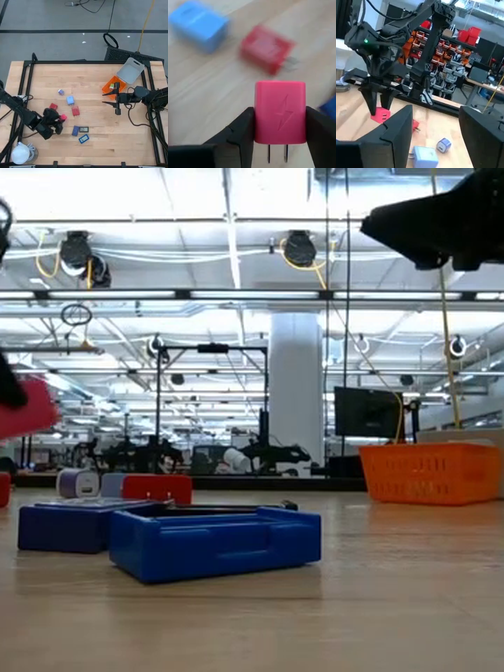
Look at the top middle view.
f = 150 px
gap fingertips the red charger block near (280, 112) = 20 millimetres
